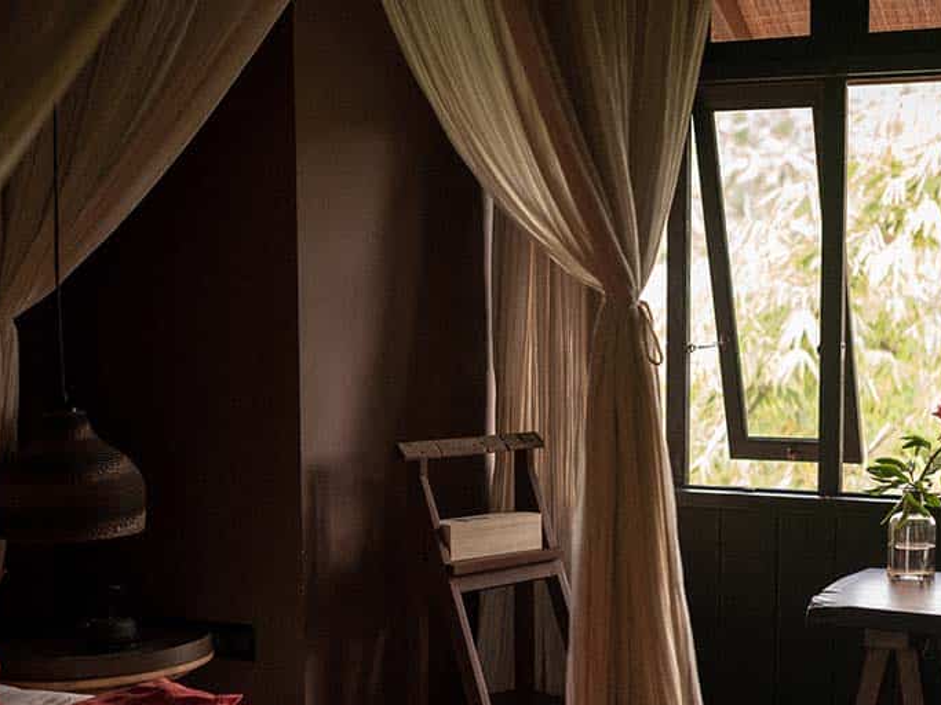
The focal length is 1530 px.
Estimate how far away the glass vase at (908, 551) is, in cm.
389.6
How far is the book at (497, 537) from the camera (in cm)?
417.6
